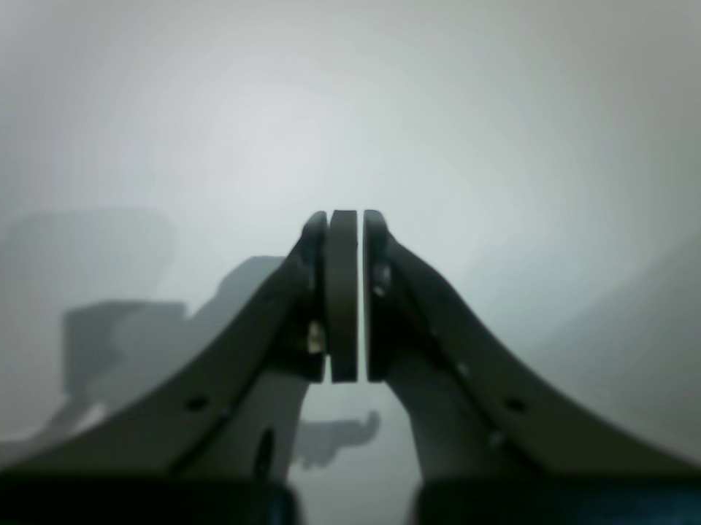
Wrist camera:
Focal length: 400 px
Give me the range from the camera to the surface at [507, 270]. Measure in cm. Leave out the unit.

24.0

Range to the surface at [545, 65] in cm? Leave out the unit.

22.5

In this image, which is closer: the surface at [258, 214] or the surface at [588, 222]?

surface at [258, 214]

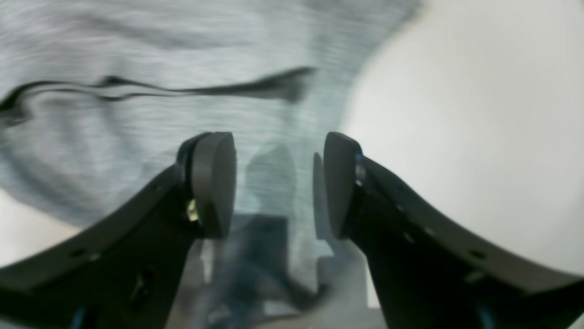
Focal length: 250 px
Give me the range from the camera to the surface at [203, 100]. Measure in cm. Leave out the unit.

13.8

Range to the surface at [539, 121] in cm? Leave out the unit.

18.4

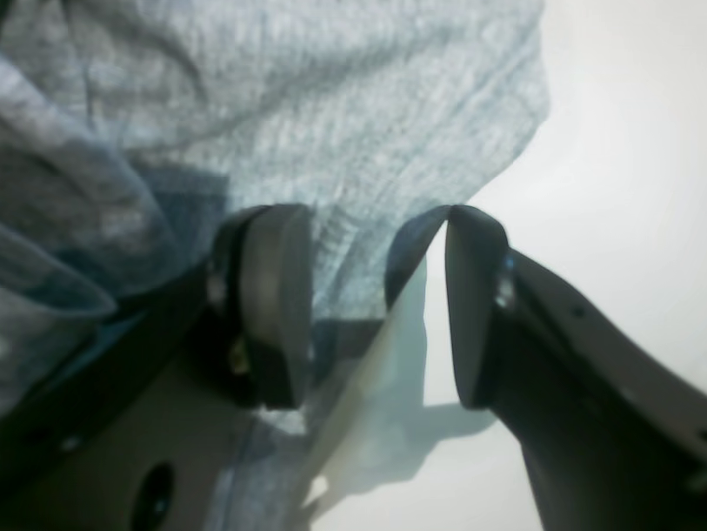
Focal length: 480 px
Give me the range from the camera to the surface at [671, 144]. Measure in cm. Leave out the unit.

14.5

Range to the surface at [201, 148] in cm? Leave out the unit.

10.8

